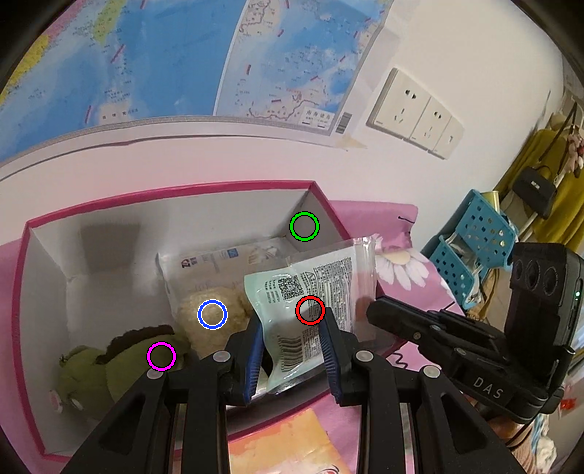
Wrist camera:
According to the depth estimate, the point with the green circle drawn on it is 0.24 m from the camera.
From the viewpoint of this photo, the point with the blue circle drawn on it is 0.12 m away.
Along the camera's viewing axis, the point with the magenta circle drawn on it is 0.11 m out.
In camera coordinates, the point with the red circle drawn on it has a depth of 0.12 m.
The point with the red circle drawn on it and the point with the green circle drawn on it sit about 0.14 m from each other.
